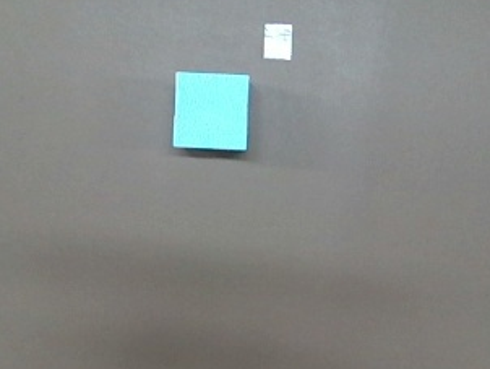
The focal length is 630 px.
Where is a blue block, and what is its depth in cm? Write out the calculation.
Pixel: (211, 101)
Edges: (210, 148), (213, 73)
Size in the image = √((213 - 210)² + (148 - 73)²) = 75 px
True size ≈ 6.2 cm
Depth = focal length × true size / size in the image = 630 × 6.2 / 75 = 52.1 cm
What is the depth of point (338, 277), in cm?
58.8
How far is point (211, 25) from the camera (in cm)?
56.0
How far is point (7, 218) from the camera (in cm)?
59.0
